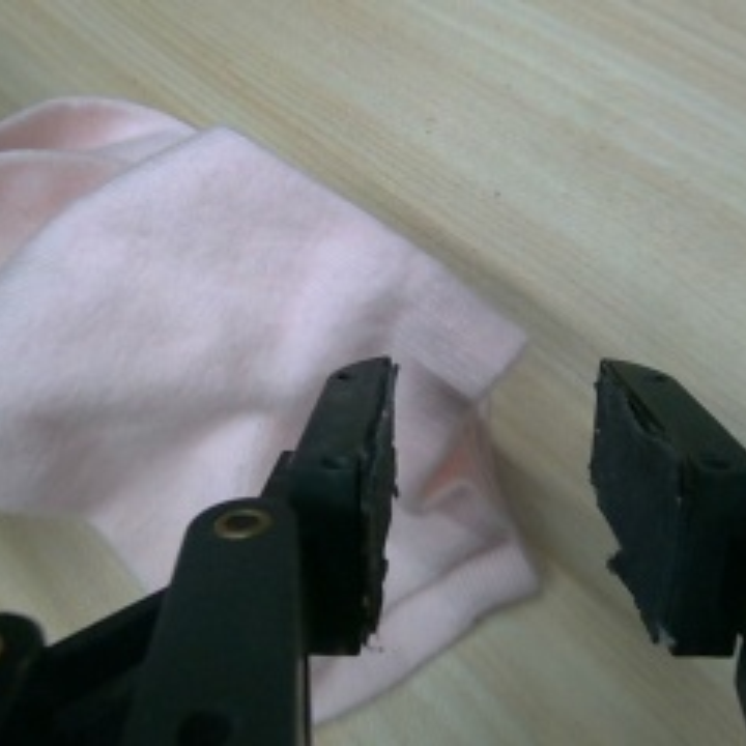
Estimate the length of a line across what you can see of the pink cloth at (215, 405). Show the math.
Actual span ≈ 7.6 cm
Edges: (127, 560), (335, 196)
Span in pixels = sqrt((335 - 127)^2 + (560 - 196)^2) = 419 px
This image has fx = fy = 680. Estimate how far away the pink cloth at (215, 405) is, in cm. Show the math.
Depth = focal length * actual span / span in pixels = 680 * 7.6 / 419 = 12.3 cm
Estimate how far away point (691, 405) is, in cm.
8.5
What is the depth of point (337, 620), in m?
0.076
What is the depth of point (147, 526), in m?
0.122
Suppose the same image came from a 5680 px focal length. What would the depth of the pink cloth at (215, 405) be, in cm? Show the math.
Depth = focal length * actual span / span in pixels = 5680 * 7.6 / 419 = 103.0 cm
